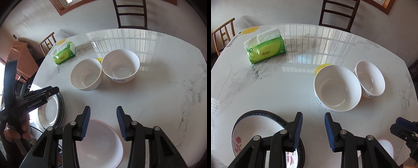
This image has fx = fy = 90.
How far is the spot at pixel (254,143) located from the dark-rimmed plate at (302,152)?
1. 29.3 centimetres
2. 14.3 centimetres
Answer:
2. 14.3 centimetres
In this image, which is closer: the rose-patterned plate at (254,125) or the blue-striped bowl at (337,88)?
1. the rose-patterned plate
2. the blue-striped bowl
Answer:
1. the rose-patterned plate
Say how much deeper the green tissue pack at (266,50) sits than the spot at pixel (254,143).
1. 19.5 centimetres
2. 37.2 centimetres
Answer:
1. 19.5 centimetres
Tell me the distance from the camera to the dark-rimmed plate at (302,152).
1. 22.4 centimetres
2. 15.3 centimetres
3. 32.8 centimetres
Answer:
2. 15.3 centimetres
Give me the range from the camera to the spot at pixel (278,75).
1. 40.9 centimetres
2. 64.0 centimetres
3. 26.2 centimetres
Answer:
3. 26.2 centimetres
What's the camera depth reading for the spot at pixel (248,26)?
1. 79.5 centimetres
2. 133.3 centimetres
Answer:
1. 79.5 centimetres
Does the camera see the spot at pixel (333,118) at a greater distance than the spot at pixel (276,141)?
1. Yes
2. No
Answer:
1. Yes
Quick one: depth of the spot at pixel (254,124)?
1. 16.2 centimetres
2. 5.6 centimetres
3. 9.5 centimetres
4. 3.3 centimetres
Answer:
1. 16.2 centimetres
